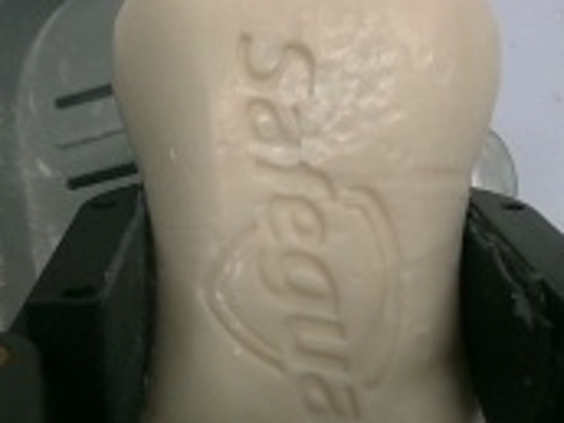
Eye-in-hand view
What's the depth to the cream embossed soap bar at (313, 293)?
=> 7.4 centimetres
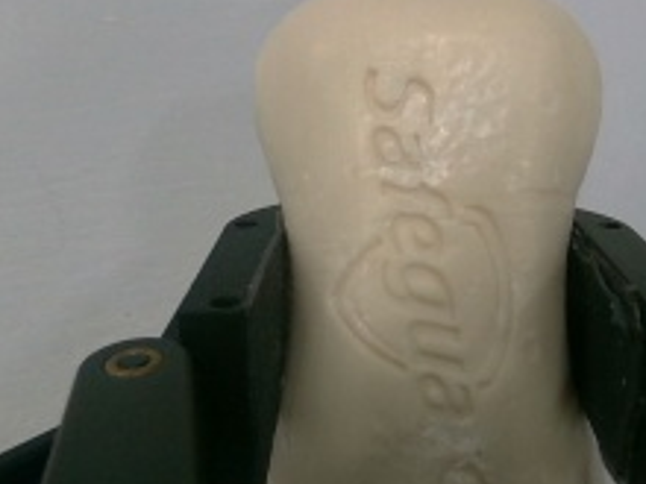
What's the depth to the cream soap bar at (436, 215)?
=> 7.3 centimetres
